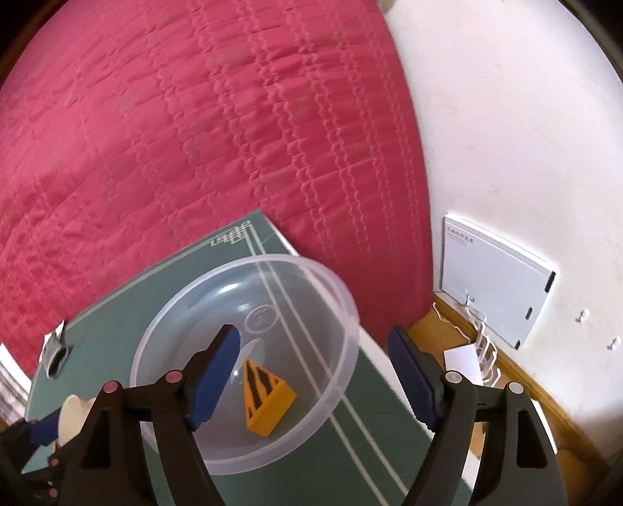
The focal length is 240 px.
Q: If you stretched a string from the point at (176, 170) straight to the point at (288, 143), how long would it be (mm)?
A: Best guess: 242 millimetres.
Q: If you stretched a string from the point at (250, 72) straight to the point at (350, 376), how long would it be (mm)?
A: Best guess: 534 millimetres.
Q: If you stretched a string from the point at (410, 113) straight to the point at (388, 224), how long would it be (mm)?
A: Best guess: 334 millimetres.
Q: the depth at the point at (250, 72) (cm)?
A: Roughly 36.3 centimetres from the viewpoint.
